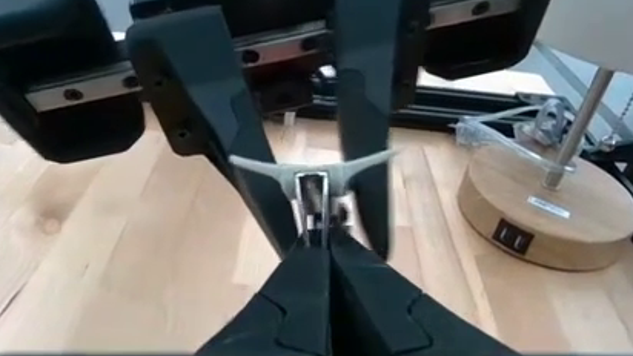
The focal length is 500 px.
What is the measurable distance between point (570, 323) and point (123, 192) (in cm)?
36.6

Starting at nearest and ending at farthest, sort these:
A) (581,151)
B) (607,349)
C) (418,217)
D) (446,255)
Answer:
1. (607,349)
2. (446,255)
3. (418,217)
4. (581,151)

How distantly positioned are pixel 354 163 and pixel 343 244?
41mm

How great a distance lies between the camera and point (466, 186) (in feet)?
1.482

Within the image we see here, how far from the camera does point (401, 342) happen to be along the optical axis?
0.063 m

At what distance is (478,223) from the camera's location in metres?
0.433

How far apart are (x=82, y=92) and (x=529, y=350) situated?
1.062 ft

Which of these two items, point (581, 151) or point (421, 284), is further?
point (581, 151)

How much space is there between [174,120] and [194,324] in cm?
20.0

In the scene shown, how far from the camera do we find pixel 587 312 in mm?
382

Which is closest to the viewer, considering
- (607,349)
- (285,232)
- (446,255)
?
(285,232)

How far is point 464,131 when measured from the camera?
54.1 centimetres

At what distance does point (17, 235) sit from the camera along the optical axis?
0.368 meters

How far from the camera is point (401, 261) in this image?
1.309 ft

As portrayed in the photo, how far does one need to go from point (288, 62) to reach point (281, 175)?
0.062 meters

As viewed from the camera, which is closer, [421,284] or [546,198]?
[421,284]

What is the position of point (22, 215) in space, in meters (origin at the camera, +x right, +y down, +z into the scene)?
(-0.239, 0.031, 0.385)

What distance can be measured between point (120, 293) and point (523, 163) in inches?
14.28

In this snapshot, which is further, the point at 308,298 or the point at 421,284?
the point at 421,284

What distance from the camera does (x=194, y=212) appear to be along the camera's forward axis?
1.358 ft

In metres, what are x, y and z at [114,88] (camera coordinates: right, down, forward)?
(-0.069, -0.031, 0.163)

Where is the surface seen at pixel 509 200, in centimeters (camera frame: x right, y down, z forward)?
(15.9, 1.8, 42.4)

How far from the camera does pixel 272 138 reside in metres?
0.520
